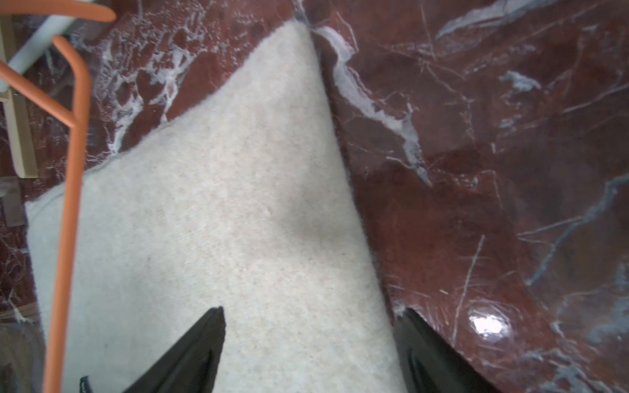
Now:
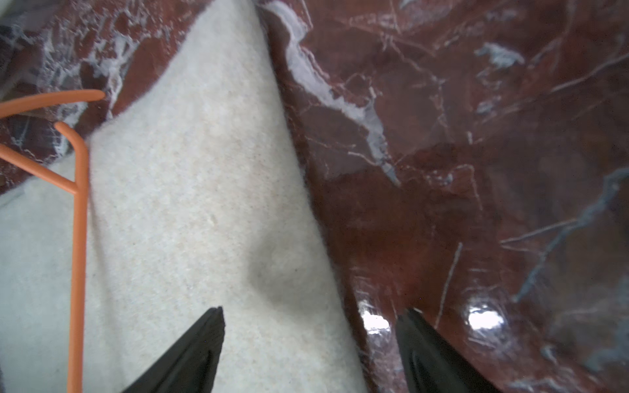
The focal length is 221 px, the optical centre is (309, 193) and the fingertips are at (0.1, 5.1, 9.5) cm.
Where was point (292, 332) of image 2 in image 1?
[338, 306]
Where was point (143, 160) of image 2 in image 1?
[204, 159]
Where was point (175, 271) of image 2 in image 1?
[229, 256]
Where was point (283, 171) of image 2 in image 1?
[334, 171]
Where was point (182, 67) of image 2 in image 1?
[246, 81]
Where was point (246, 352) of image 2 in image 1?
[292, 325]
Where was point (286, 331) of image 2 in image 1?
[333, 306]
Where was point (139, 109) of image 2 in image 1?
[199, 115]
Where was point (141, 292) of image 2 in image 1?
[194, 274]
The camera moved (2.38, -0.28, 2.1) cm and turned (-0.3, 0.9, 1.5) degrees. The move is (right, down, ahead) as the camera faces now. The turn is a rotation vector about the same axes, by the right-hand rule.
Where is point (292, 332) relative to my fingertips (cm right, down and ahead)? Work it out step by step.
In image 1: (338, 306)
Lens distortion: small
Without the rotation = (338, 306) rotated by (0.3, -0.9, -1.5) degrees = (337, 304)
Parallax in x = 337 - 292 = 45 px
Pixels from centre = 337 - 309 = 28 px
Depth = (focal length * move right - pixels from centre * move ahead) / parallax = (221 * 2.38 - 28 * 2.1) / 45 = (525.98 - 58.8) / 45 = 467.18 / 45 = 10.4 cm
Right of the camera: about -0.8 cm
Down from the camera: about 6.1 cm
Offset = (right, down, depth) - fingertips = (-0.8, 6.1, 10.4) - (0.1, 5.1, 9.5) = (-0.9, 1.0, 0.9) cm
Between the fingers? maybe
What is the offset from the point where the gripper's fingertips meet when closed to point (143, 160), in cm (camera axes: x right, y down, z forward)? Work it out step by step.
In image 1: (204, 159)
Lens distortion: small
Without the rotation = (204, 159) rotated by (0.3, -0.9, -1.5) degrees = (199, 160)
Parallax in x = 199 - 143 = 56 px
Pixels from centre = 199 - 309 = -110 px
Depth = (focal length * move right - pixels from centre * move ahead) / parallax = (221 * 2.38 - (-110) * 2.1) / 56 = (525.98 - (-231)) / 56 = 756.98 / 56 = 13.5 cm
Right of the camera = (x - centre x) * depth / focal length = (143 - 309) * 13.5 / 221 = -10.1 cm
Down from the camera = (y - centre y) * depth / focal length = (160 - 193) * 13.5 / 221 = -2.0 cm
Offset = (right, down, depth) - fingertips = (-10.1, -2.0, 13.5) - (0.1, 5.1, 9.5) = (-10.2, -7.1, 4.0) cm
Between the fingers? no
